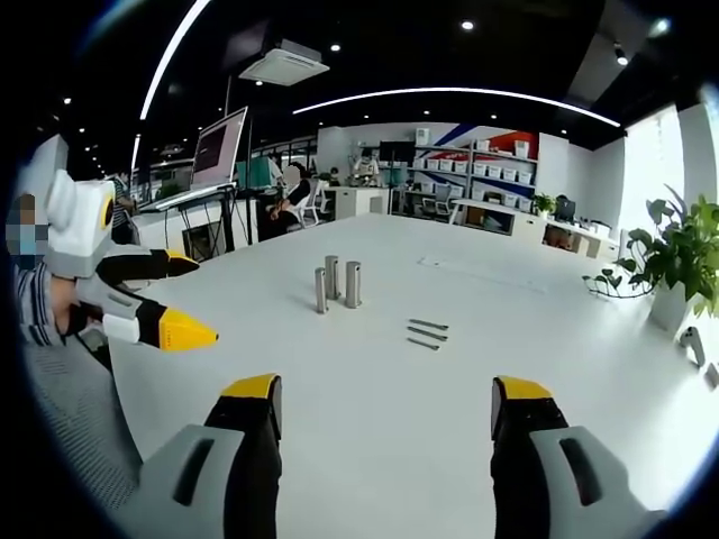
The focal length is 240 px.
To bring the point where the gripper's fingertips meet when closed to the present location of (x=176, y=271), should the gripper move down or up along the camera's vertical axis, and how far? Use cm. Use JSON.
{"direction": "up", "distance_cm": 6.6}

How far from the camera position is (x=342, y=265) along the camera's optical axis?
1.605 feet

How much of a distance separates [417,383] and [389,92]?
4580 millimetres

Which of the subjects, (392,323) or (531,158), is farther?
(531,158)

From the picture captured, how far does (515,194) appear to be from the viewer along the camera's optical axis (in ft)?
13.454

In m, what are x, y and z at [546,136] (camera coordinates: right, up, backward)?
(3.710, 2.986, -3.450)

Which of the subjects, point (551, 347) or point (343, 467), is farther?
point (551, 347)

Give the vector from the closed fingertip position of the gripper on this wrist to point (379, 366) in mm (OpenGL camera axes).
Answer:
(1, -32, -106)

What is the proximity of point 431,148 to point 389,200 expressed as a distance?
2040 millimetres

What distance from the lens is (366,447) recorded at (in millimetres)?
145

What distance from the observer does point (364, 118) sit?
495.5cm

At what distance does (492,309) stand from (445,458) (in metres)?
0.266

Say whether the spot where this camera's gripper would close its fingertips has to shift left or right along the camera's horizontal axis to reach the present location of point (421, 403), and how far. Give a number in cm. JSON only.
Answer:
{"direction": "right", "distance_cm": 3.9}

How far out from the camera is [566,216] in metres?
2.538

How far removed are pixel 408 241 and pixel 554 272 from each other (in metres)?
0.449

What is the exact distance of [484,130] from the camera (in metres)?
4.260

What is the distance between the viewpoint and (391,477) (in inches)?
4.75

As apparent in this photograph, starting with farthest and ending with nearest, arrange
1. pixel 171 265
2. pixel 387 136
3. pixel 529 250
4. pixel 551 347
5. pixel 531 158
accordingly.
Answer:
pixel 387 136, pixel 531 158, pixel 529 250, pixel 551 347, pixel 171 265

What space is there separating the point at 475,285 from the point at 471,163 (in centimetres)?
496.7

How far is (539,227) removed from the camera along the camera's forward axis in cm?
223.2

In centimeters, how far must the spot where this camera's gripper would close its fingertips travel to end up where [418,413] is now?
8.5

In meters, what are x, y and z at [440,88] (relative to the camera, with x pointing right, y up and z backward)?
(1.113, 3.117, -2.947)

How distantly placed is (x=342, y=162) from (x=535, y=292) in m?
5.833

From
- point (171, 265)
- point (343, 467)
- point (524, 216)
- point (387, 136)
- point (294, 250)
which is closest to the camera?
point (343, 467)

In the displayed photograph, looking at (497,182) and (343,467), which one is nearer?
(343,467)

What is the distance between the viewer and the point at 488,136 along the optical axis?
4.260m

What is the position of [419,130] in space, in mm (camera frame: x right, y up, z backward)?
(1056, 3353, -4741)
